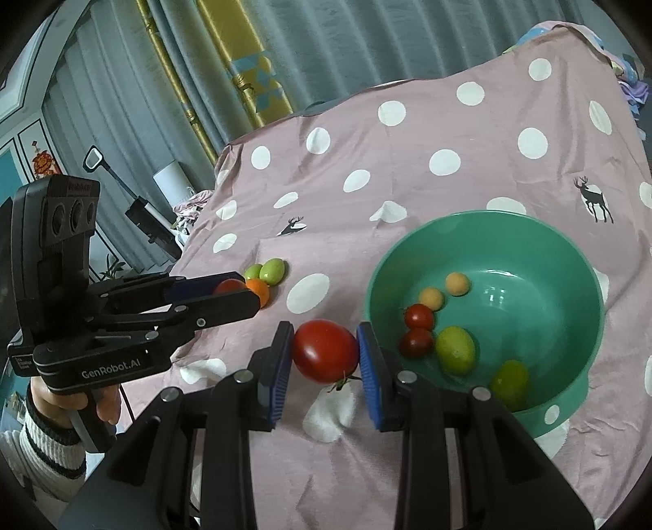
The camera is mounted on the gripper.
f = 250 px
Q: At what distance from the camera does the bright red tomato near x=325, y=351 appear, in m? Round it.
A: I'd say 0.10 m.
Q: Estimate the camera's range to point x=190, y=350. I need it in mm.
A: I'd estimate 325 mm.
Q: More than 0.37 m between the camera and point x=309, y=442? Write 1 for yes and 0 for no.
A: 0
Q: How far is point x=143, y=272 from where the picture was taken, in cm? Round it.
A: Close to 203 cm.
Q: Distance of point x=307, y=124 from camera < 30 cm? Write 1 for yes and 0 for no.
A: 0
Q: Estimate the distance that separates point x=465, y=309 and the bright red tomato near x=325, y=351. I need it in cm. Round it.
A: My estimate is 20 cm.
